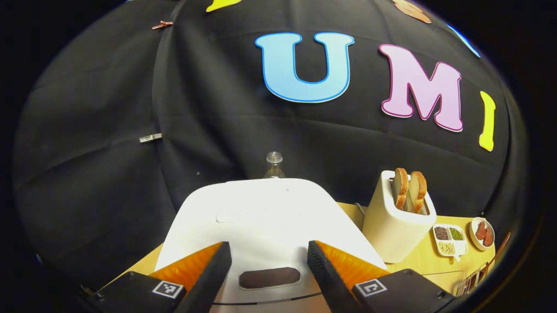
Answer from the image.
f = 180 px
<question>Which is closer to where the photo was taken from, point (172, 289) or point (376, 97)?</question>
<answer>Point (172, 289)</answer>
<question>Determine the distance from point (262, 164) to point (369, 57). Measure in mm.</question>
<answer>564mm</answer>
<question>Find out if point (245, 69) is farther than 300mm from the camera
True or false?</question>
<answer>True</answer>
